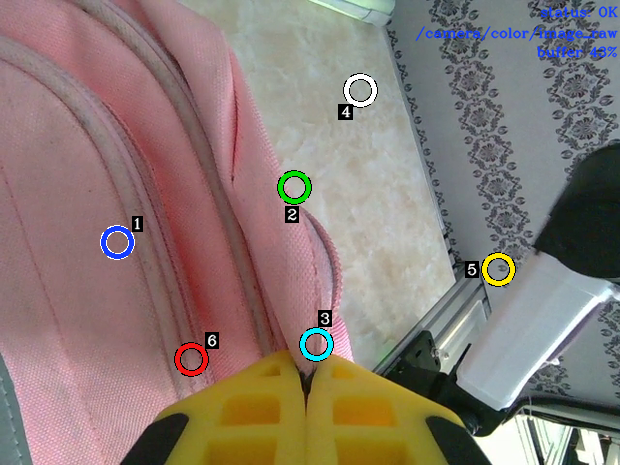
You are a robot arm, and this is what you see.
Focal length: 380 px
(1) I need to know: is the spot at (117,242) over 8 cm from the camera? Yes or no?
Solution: yes
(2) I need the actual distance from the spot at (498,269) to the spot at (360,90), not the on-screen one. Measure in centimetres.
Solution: 42.0
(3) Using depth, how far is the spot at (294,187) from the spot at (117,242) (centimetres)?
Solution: 32.7
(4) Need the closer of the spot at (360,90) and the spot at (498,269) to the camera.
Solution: spot at (360,90)
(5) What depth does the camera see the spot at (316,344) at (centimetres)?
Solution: 8.5
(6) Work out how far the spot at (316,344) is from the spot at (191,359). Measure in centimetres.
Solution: 4.8
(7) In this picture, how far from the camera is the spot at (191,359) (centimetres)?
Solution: 11.3
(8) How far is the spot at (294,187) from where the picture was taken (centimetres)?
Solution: 43.4
